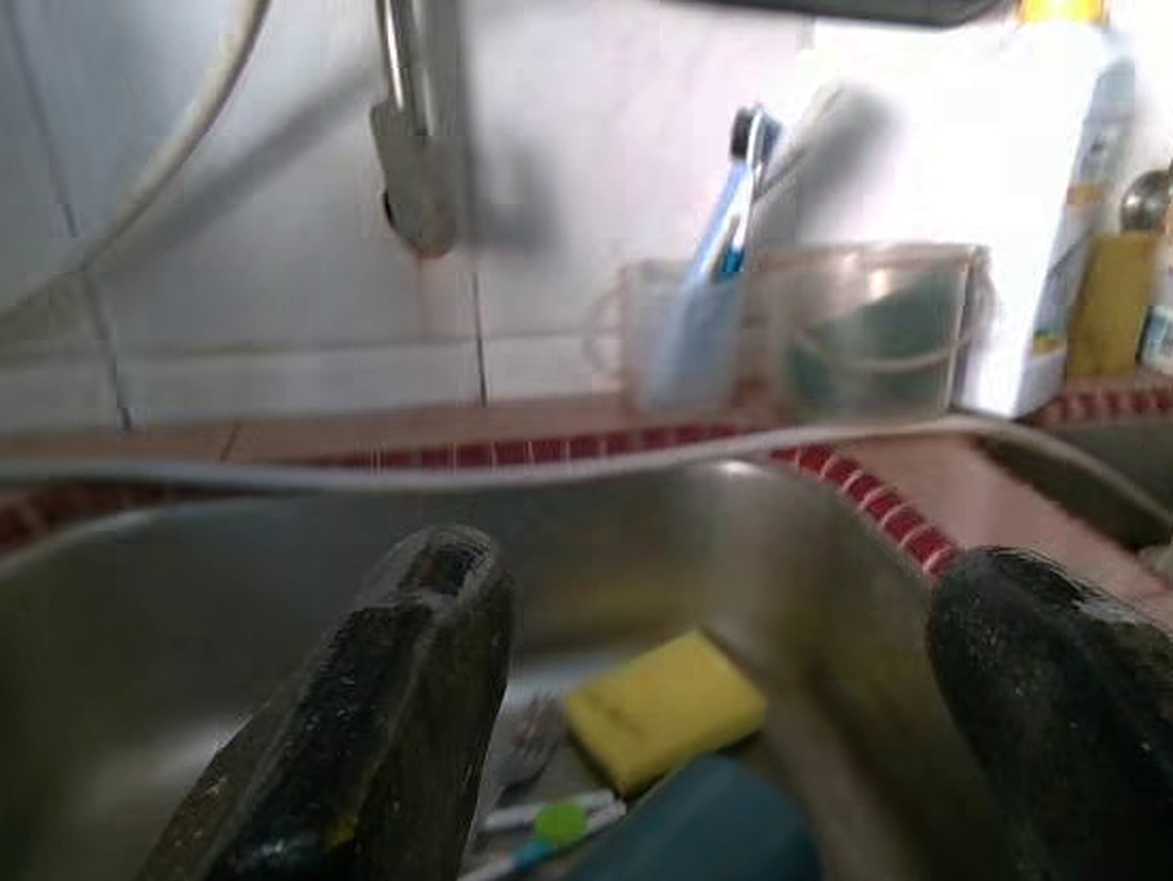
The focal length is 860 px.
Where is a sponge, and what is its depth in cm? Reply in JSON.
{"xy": [675, 701], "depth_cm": 45.5}
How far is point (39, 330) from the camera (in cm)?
41.3
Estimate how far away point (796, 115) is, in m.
0.402
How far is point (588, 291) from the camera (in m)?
0.488
